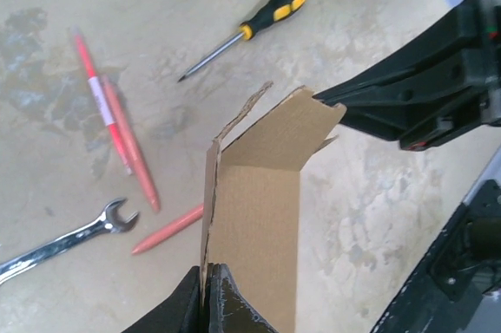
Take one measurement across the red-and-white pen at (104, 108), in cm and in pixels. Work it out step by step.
Physical size ≈ 15.4 cm
Opposite edges: (72, 28), (130, 173)
Size in the image = √((130 - 72)² + (173 - 28)²) = 156 px
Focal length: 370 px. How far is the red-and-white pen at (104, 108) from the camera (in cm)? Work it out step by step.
Depth = focal length × physical size / size in the image = 370 × 15.4 / 156 = 36.5 cm
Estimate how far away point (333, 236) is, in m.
0.469
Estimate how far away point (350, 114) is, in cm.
28.5
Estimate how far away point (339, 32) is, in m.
0.492
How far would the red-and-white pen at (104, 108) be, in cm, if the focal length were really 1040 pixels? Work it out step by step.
Depth = focal length × physical size / size in the image = 1040 × 15.4 / 156 = 102.7 cm
